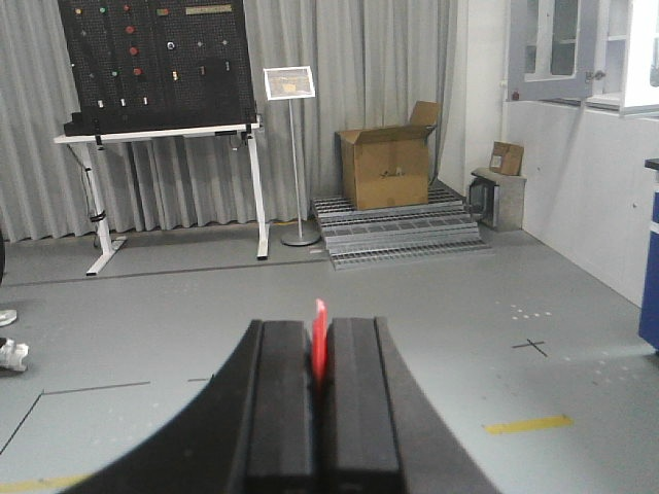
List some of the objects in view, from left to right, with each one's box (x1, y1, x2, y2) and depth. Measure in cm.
- gray curtain: [0, 0, 452, 241], 354.3 cm
- white table: [54, 118, 269, 276], 302.6 cm
- black pegboard: [59, 0, 255, 135], 275.9 cm
- metal sign stand: [265, 66, 320, 246], 303.7 cm
- metal grating: [313, 184, 489, 270], 302.8 cm
- brown cardboard box: [338, 102, 440, 210], 316.3 cm
- gray metal box: [472, 168, 526, 232], 323.6 cm
- brown cardboard box: [489, 142, 524, 176], 322.5 cm
- blue cabinet: [639, 160, 659, 350], 183.6 cm

